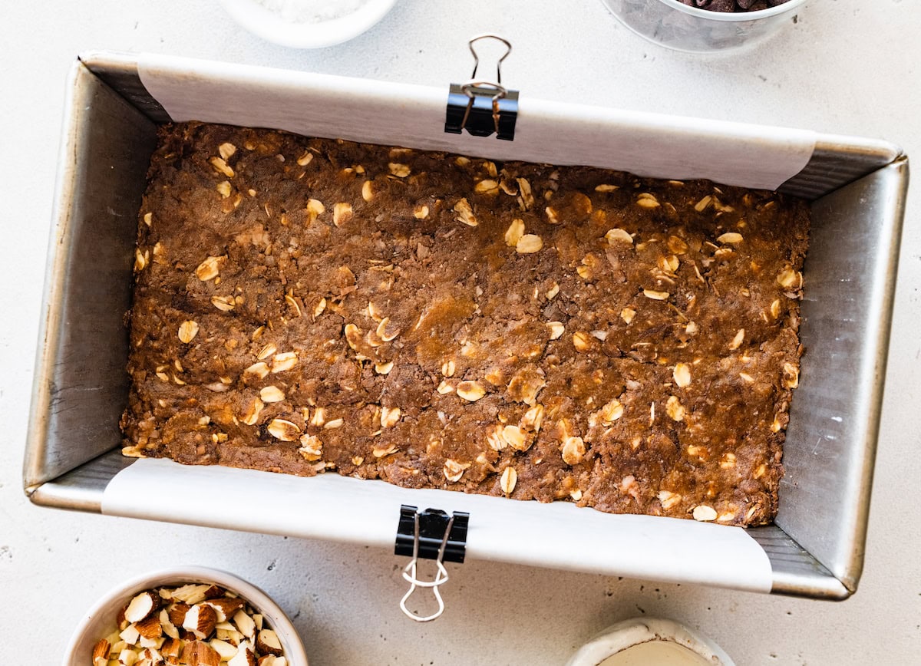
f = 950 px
teleop here, will the metal loaf pan at pixel <817, 407> fit between the pads at 9in open?
Options: Yes | No
Yes
I need the length of the metal loaf pan at pixel <817, 407>.
Options: 3in | 9in | 4in | 6in
9in
would the chocolate oat mixture at pixel <463, 321> be more than 1.9in across
Options: No | Yes
Yes
Longest visible extent of the chocolate oat mixture at pixel <463, 321>?
Options: 17in | 35in | 73in | 8in
8in
Estimate depth: the metal loaf pan at pixel <817, 407>.
Options: 11in | 24in | 5in
11in
